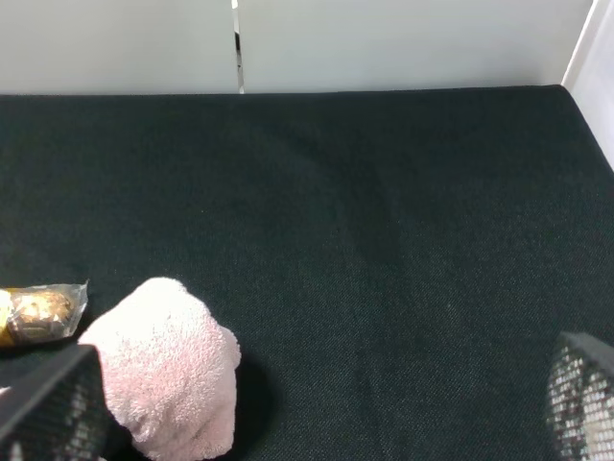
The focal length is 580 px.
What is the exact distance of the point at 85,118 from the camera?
63.0 cm

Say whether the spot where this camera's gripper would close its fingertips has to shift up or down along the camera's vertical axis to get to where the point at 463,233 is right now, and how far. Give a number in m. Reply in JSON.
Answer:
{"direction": "up", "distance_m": 0.032}

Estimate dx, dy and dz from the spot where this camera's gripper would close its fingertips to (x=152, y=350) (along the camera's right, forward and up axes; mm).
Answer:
(-97, 228, -38)

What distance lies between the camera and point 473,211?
1.772 ft

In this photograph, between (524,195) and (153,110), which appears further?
(153,110)

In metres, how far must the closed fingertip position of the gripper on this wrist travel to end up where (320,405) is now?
0.300

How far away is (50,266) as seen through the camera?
0.488m

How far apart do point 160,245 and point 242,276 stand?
0.265 ft

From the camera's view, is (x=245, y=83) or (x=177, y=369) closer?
(x=177, y=369)

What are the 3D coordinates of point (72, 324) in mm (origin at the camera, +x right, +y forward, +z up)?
(-172, 431, -66)

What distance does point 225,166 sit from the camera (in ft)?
1.899

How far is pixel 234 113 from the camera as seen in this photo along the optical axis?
64.1cm

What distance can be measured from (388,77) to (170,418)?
0.484 m

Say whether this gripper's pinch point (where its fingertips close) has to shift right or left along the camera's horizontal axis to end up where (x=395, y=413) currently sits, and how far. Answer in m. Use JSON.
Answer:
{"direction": "right", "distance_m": 0.058}

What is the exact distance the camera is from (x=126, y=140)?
60.5 centimetres

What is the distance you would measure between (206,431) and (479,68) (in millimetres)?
526

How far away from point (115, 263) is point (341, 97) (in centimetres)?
32.4

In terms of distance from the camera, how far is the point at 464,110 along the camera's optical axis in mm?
651

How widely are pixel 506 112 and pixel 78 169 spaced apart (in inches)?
18.07

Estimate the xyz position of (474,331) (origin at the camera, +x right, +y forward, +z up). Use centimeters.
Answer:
(13.1, 44.9, -7.5)

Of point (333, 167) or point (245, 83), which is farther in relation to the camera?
point (245, 83)

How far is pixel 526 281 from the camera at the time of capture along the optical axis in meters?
0.484

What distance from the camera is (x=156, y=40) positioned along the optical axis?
629mm

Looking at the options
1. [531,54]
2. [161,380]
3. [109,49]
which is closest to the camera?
[161,380]

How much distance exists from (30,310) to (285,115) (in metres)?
0.337

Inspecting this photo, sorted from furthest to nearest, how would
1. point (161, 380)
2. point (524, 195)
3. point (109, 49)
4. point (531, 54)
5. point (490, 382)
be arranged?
1. point (531, 54)
2. point (109, 49)
3. point (524, 195)
4. point (490, 382)
5. point (161, 380)

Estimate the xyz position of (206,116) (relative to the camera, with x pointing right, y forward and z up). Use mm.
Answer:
(-108, 637, 130)
